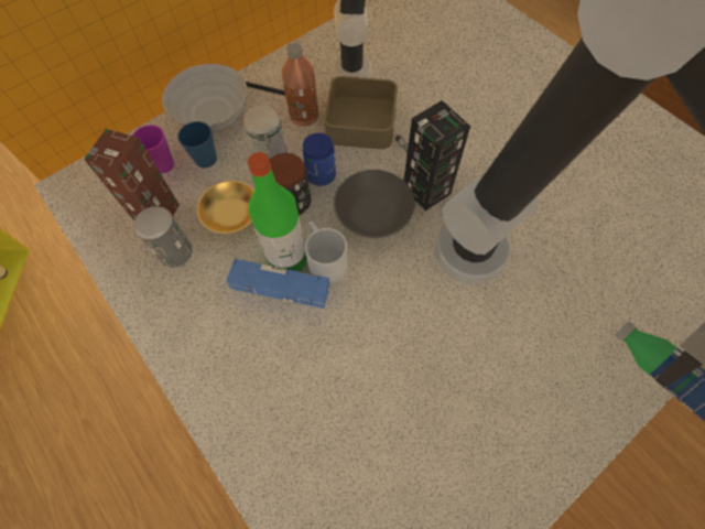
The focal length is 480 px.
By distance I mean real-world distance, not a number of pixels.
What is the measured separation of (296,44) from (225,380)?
0.646m

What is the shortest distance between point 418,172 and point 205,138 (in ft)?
1.504

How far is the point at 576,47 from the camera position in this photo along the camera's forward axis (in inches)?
18.70

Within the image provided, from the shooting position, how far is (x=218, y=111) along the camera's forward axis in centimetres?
110.2

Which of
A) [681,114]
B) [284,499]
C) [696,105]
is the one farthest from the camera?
[681,114]

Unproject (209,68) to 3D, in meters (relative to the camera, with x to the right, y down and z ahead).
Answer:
(-0.323, -0.443, 1.096)

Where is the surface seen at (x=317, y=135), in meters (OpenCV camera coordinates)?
(-0.068, -0.252, 0.944)

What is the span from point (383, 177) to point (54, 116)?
30.71 inches

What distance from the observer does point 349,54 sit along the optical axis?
1.061 m

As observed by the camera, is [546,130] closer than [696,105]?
No

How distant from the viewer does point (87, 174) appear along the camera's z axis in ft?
3.397

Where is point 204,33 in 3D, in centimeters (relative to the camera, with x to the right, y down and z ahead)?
(-37.1, -57.8, 121.3)

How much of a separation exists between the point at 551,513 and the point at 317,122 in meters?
0.868

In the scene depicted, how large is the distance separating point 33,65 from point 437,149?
0.861 metres

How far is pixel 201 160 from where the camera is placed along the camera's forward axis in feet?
3.304

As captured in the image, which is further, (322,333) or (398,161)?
(398,161)

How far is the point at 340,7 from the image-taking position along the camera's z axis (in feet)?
3.206

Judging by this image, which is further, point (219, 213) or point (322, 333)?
point (219, 213)

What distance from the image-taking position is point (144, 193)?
2.862ft

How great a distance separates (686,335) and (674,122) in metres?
0.502

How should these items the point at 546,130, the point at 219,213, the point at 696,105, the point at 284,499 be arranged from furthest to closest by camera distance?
the point at 219,213, the point at 284,499, the point at 546,130, the point at 696,105

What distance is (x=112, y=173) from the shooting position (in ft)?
2.640

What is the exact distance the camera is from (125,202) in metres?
0.897
